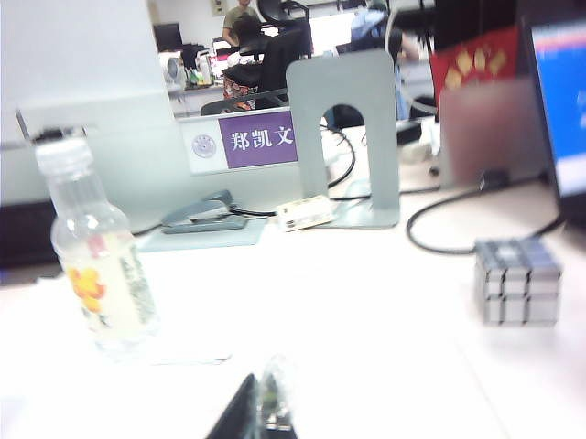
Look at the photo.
Operator: What's the distance from my viewpoint to the spot at (x=300, y=173)? (Unit: centimeters)
Robot: Its depth is about 65.5 cm.
Operator: The spot at (x=126, y=259) and the spot at (x=32, y=126): how much farther off is the second one? (Unit: centimeters)
Robot: 44.7 cm.
Operator: Estimate depth: the spot at (x=17, y=195). (Unit: centimeters)
Robot: It's about 68.3 cm away.
Operator: How far from the camera would you say the spot at (x=369, y=44) is? (Unit: centimeters)
Robot: Approximately 301.7 cm.
Operator: In terms of distance to the camera, which is greater: the spot at (x=320, y=16) or the spot at (x=398, y=247)?
Robot: I'd go with the spot at (x=320, y=16).
